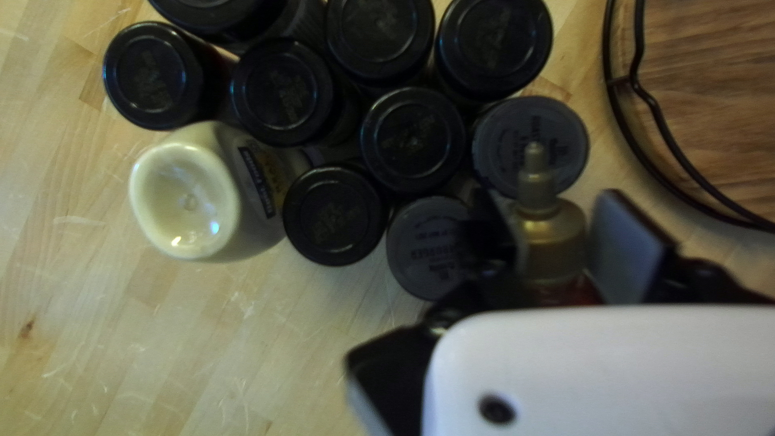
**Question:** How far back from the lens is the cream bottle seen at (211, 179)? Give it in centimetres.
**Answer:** around 15.0 centimetres

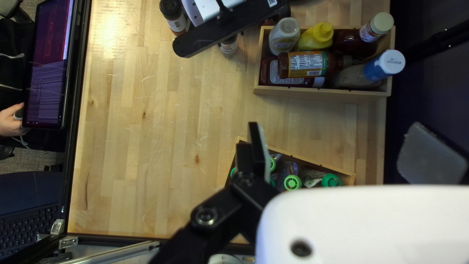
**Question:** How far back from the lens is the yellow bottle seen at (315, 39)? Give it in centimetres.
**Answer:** around 51.1 centimetres

